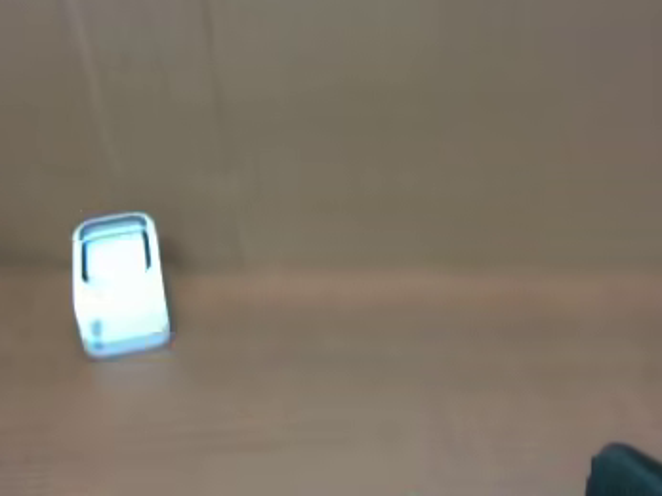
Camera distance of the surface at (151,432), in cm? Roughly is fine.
53 centimeters
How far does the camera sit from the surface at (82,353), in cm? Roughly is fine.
63 centimeters
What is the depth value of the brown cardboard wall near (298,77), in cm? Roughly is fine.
64 centimeters
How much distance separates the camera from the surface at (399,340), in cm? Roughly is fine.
62 centimeters
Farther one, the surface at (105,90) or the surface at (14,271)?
the surface at (14,271)
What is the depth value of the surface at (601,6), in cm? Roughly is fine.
58 centimeters
